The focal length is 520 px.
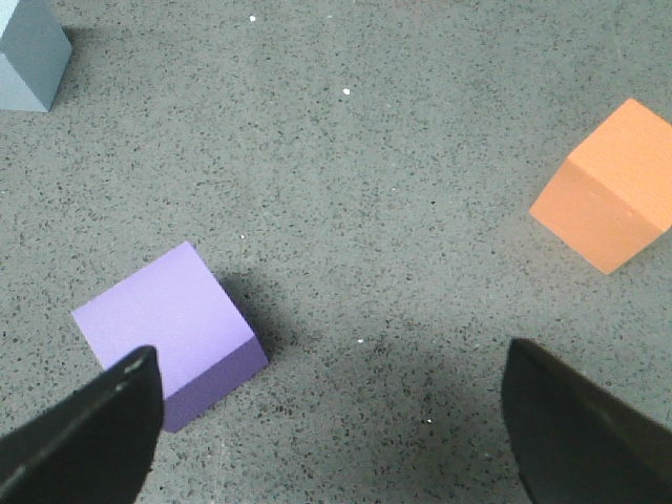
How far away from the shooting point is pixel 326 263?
312 millimetres

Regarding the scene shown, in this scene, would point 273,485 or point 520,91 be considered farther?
point 520,91

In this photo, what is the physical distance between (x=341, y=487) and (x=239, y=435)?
58mm

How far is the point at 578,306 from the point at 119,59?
0.350 m

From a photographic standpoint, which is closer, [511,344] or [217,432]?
[511,344]

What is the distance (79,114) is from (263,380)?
223 mm

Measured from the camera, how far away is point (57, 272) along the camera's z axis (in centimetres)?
30.7

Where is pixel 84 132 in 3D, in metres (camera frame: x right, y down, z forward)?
(-0.166, -0.072, 0.350)

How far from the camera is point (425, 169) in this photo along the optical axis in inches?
13.44

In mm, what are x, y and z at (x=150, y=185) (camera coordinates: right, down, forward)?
(-117, -35, 333)

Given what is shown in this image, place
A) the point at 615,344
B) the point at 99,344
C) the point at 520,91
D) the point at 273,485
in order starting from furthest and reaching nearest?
the point at 520,91 > the point at 615,344 > the point at 273,485 > the point at 99,344

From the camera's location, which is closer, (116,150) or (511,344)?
(511,344)

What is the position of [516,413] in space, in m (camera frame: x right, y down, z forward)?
(0.039, 0.037, 0.110)

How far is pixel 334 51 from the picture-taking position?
1.257ft

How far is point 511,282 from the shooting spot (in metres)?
0.308

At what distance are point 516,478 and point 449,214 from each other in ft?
0.497

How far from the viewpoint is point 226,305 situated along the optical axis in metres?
0.239

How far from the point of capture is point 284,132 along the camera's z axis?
352 mm

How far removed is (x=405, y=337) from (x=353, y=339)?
1.18 inches

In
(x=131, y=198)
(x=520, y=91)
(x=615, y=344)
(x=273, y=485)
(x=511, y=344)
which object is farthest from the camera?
(x=520, y=91)

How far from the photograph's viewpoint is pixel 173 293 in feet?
0.791

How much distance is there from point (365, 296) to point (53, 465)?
238mm

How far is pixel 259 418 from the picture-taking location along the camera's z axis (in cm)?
27.4
